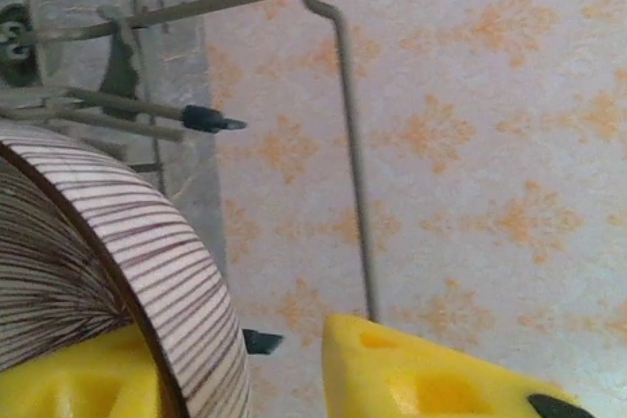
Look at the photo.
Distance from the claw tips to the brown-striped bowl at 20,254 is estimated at 77 millimetres.
